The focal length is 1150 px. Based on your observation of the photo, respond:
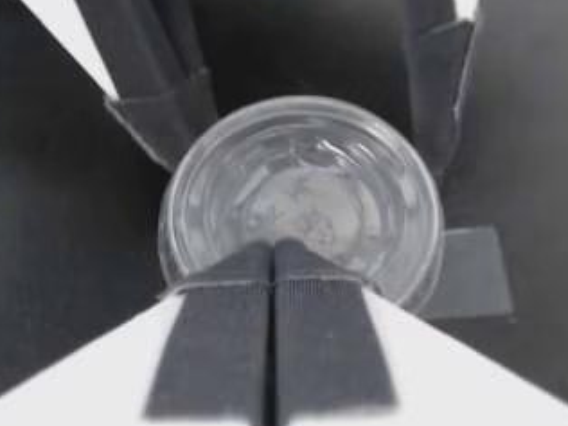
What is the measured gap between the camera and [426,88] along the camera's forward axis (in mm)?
178

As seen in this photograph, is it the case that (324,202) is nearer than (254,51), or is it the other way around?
(324,202)

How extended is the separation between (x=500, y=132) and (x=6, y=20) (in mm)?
100

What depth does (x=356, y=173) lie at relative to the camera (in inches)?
6.92

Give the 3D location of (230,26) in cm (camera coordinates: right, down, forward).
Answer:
(-1.1, -3.7, 23.0)

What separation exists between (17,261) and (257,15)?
6.9 cm

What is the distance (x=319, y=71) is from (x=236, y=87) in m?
0.017

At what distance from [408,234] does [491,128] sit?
57 millimetres

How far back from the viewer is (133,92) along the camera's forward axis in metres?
0.172

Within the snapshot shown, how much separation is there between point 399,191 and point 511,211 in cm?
4.7

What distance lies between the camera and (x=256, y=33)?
229mm

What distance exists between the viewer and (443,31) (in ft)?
0.559

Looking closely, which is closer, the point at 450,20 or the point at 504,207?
the point at 450,20

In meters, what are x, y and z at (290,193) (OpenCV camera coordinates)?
(0.001, -0.003, 0.175)

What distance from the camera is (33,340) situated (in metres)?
0.200

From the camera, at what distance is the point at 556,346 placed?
7.95 inches

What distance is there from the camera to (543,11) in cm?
23.4

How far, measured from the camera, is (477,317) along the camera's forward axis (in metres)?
0.204

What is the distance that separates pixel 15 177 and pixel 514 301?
9.5 cm

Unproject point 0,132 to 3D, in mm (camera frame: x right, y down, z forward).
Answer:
(-54, -15, 218)
